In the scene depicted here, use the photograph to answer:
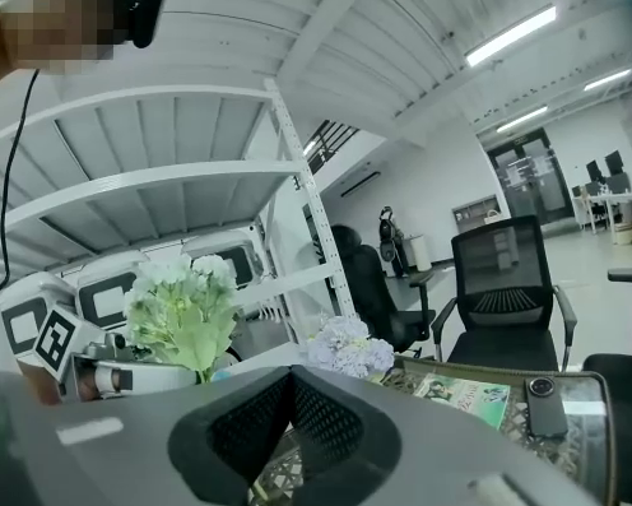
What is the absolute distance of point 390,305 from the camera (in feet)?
3.371

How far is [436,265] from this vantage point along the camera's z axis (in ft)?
11.957

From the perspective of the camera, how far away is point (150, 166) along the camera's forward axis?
0.858 metres

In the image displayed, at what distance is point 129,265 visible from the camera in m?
0.451

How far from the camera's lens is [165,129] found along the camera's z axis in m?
0.694

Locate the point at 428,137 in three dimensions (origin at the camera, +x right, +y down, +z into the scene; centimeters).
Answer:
(223.1, -229.7, 334.3)

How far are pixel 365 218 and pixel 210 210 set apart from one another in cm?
430.7

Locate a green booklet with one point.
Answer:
(465,400)

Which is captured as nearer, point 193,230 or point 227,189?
point 227,189

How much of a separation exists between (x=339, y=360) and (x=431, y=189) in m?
4.250

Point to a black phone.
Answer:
(544,404)

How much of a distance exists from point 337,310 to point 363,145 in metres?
3.220

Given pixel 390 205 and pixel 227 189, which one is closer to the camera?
pixel 227 189

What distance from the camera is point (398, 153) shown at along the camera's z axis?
12.742 feet

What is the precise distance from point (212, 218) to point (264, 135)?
2.493 feet

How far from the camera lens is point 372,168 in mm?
4293

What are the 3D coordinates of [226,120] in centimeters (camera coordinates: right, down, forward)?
(-43.6, -69.1, 83.8)

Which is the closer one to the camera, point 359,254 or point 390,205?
point 359,254

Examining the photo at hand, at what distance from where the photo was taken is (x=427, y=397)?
0.364 metres
